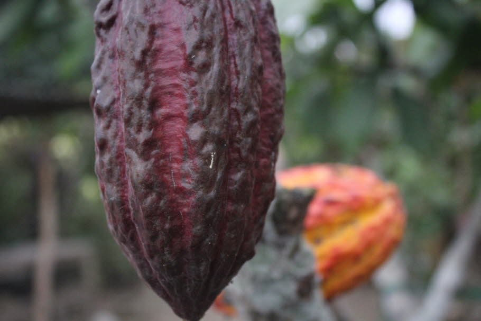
Width across the cacao pod at (344, 224), please.
Around 10.7 cm, I'd say.
